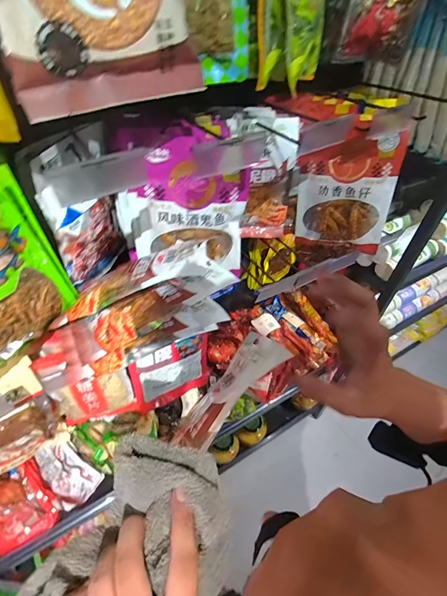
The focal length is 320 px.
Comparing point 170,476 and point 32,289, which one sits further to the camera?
point 32,289

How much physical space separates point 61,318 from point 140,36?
1.230 feet

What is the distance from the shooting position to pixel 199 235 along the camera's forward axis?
0.582 metres

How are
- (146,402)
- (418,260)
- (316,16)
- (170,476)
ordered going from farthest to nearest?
(418,260) > (146,402) > (316,16) > (170,476)

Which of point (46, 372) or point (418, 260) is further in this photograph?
point (418, 260)

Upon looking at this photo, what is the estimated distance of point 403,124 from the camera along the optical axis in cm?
58.3

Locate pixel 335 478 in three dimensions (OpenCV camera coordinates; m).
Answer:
(0.480, 0.774, 1.381)

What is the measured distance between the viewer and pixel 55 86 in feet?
1.050

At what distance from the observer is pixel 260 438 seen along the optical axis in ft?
4.304

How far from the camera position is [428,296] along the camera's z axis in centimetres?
141.0

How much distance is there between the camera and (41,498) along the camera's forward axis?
78.0 cm

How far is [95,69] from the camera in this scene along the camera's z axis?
325 mm

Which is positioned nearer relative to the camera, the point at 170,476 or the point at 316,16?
the point at 170,476

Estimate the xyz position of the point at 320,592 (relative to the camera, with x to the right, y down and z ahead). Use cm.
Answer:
(8.6, 26.0, 28.4)

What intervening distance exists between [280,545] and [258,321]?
775 mm

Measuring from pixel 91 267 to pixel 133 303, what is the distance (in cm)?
15.7

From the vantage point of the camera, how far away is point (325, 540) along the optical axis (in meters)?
0.336

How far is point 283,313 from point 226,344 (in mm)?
282

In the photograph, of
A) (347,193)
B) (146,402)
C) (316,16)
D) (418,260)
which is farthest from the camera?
(418,260)

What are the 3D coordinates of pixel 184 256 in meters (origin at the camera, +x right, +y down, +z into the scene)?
(-0.059, -0.063, 0.484)

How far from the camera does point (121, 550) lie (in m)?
0.225

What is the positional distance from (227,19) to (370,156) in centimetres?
36.4

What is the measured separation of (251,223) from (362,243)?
0.259m
